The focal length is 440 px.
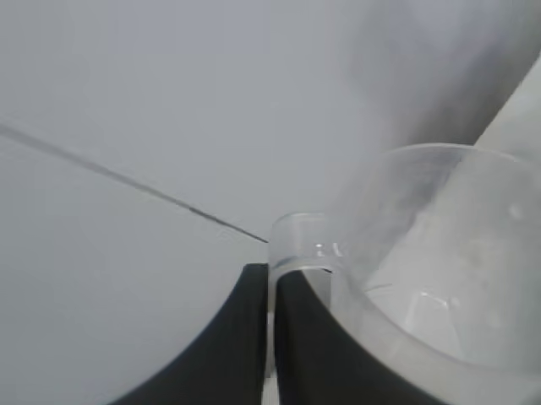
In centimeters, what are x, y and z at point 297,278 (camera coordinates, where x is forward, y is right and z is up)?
(10.8, 0.5, -2.1)

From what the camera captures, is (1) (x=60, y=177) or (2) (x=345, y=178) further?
(2) (x=345, y=178)

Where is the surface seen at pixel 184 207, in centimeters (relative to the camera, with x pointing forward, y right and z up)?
(44.4, -9.3, -1.6)

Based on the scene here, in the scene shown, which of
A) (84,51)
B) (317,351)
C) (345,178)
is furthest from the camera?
(345,178)

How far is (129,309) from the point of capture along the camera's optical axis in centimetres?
47.1

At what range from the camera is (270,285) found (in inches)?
4.19

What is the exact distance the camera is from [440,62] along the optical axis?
0.47m

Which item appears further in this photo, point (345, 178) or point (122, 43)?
point (345, 178)

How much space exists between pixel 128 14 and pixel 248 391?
36.2 cm

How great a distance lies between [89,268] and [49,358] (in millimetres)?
117

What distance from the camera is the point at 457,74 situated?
48.1 cm

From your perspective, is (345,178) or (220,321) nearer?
(220,321)

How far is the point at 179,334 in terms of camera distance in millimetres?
506

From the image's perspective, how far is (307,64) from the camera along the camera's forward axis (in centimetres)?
42.5

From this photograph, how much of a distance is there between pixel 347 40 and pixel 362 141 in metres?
0.11

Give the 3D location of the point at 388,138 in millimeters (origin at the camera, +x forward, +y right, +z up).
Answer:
(493, 127, 59)

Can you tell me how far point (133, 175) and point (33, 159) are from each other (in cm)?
8.3

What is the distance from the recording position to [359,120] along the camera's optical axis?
471mm

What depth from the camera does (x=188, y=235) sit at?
0.46 m

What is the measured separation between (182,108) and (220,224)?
0.13 metres

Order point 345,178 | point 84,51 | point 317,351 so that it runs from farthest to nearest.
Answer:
1. point 345,178
2. point 84,51
3. point 317,351

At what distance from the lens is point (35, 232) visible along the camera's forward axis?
0.40m

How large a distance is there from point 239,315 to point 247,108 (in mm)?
351
